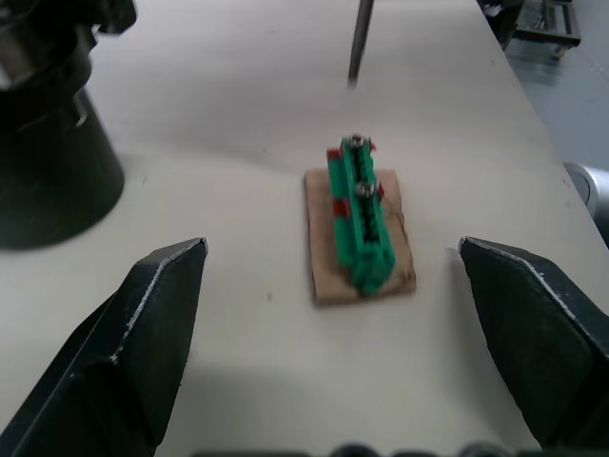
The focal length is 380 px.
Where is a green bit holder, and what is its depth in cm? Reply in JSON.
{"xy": [364, 249], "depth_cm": 9.0}
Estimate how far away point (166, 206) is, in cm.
11.8
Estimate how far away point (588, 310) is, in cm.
6.3
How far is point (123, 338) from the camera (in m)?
0.060
